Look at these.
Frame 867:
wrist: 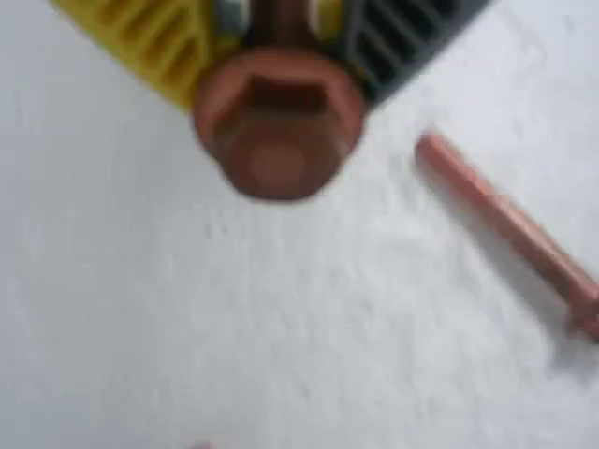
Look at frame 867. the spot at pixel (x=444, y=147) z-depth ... 23 cm
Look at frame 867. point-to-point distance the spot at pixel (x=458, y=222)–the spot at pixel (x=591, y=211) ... 8 cm
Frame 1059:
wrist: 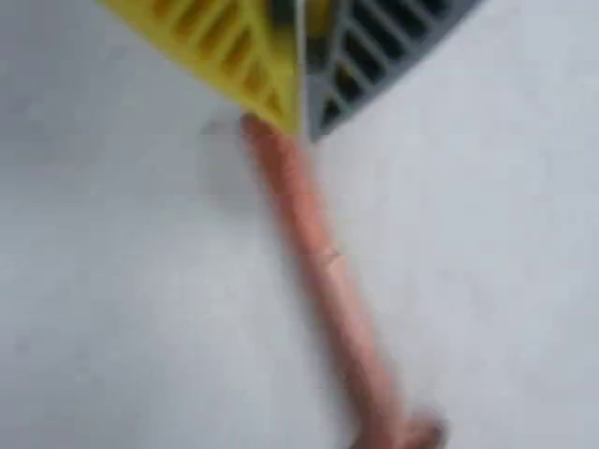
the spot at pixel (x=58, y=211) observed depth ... 18 cm
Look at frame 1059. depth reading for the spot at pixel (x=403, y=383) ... 16 cm
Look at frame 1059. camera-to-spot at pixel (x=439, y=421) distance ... 15 cm
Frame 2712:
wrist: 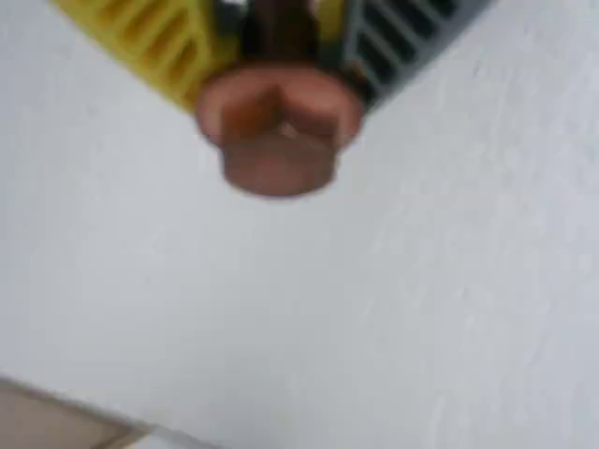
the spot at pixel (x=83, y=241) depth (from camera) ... 32 cm
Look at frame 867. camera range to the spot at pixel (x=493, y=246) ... 25 cm
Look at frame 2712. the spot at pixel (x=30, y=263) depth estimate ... 31 cm
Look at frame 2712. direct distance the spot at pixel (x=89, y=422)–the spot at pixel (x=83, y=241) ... 12 cm
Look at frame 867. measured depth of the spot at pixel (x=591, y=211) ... 25 cm
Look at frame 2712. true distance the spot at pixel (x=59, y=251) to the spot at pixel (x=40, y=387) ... 9 cm
